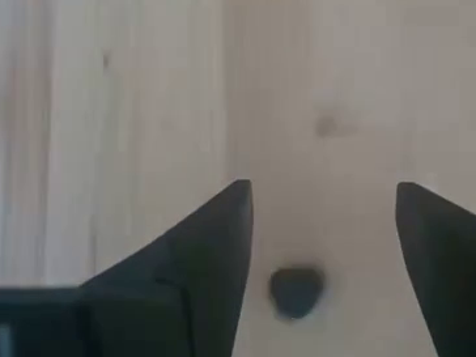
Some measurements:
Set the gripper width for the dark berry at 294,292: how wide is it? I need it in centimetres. 2.7 centimetres.
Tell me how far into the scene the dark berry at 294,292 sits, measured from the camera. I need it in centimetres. 20.1 centimetres.
